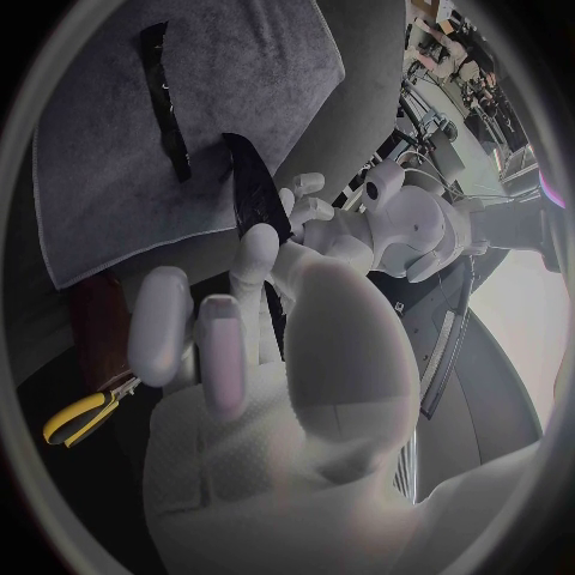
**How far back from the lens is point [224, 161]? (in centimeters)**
Somewhere near 16.8 centimeters.

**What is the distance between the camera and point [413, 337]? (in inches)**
Around 65.5 inches.

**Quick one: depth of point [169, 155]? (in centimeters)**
I'd estimate 11.2 centimeters.

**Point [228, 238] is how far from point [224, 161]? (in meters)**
I'd say 0.154 meters.

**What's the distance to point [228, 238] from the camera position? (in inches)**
Estimated at 12.2 inches.

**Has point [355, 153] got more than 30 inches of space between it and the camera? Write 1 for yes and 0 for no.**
0

